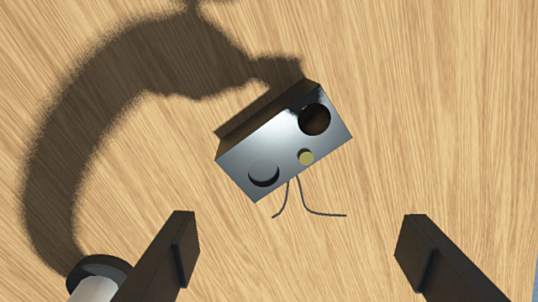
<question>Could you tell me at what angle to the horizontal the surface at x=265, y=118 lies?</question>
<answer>89°</answer>
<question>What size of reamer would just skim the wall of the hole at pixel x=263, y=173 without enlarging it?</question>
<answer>0.03 m</answer>
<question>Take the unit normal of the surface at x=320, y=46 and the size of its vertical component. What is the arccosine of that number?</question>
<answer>0°</answer>
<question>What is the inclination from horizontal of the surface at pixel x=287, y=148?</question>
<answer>0°</answer>
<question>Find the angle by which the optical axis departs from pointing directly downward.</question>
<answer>23°</answer>
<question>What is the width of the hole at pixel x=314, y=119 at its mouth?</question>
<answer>0.03 m</answer>
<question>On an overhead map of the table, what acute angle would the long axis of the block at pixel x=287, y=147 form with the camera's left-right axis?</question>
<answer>36°</answer>
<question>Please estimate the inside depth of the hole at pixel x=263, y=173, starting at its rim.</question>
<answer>0.01 m</answer>
